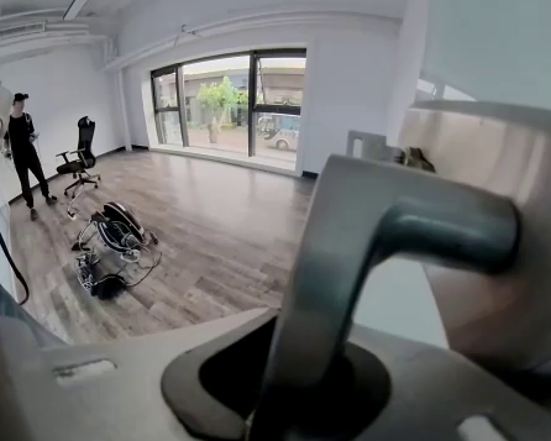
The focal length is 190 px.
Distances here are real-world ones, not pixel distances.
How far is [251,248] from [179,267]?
55.9cm

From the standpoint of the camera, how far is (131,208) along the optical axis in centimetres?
188.7

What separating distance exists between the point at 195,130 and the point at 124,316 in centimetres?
356.3

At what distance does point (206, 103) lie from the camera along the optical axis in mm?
3043

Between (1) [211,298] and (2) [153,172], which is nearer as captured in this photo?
(1) [211,298]

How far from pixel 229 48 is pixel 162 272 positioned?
10.218 ft

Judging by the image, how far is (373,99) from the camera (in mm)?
1787

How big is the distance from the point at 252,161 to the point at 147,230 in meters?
1.907

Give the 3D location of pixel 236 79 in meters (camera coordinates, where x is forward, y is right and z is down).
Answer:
(2.602, -0.658, -2.293)

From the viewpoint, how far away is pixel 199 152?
3.325 m

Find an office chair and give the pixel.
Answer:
(77, 158)

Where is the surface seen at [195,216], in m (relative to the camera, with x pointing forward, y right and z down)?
(1.799, -0.795, -0.035)

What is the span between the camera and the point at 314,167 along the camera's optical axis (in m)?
2.586

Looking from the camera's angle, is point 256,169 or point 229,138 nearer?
point 256,169

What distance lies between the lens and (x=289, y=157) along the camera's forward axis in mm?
2943

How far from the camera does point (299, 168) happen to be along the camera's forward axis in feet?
8.764

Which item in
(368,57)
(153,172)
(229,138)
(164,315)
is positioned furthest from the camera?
(229,138)

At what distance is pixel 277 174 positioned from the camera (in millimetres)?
2745
